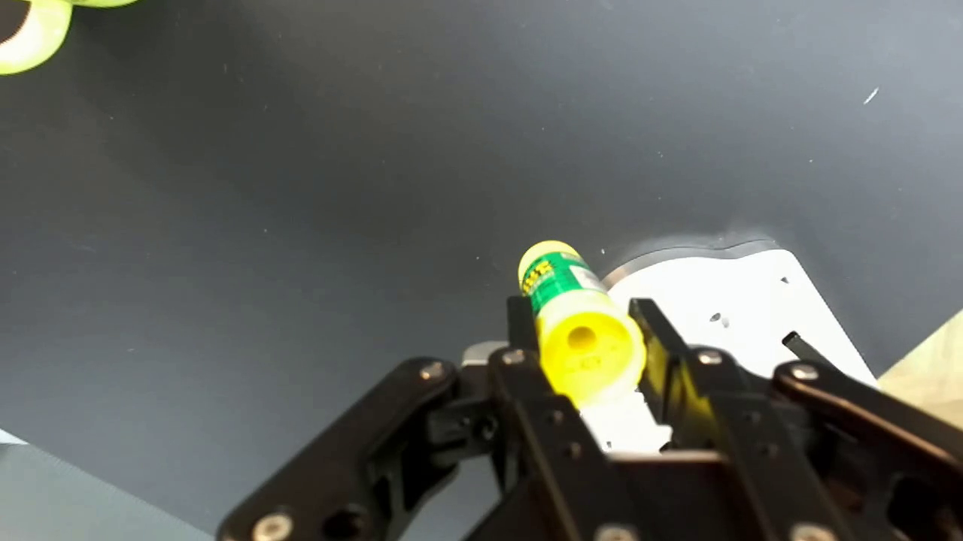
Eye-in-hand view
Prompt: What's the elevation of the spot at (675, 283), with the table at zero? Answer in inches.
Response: 0.7 inches

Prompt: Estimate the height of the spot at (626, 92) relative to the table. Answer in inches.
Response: 0.0 inches

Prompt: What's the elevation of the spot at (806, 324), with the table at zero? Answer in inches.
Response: 0.6 inches

